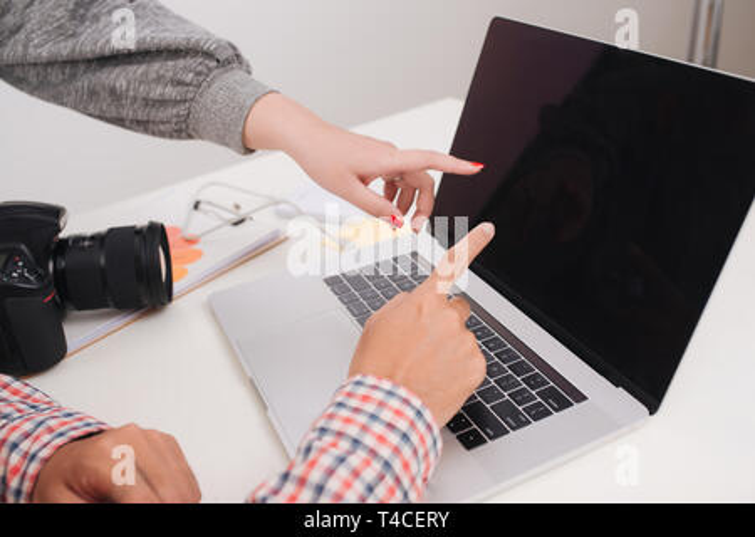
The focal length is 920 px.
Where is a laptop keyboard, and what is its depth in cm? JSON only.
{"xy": [502, 353], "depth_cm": 80.7}
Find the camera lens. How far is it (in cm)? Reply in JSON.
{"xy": [114, 269], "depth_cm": 88.9}
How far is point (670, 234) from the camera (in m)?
0.727
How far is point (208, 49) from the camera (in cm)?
96.7
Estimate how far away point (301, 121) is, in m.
0.924
